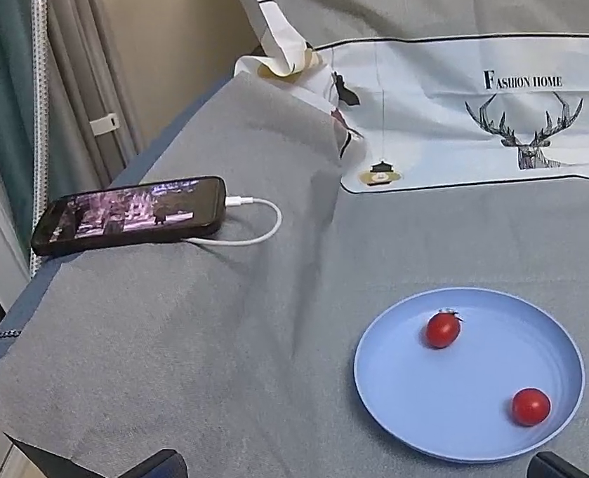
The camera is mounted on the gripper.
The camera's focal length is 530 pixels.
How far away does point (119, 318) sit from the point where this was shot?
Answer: 335mm
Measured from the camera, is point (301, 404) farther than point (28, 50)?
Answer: No
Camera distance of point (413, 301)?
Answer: 491mm
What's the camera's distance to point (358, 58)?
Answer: 767mm
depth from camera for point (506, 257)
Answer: 566mm
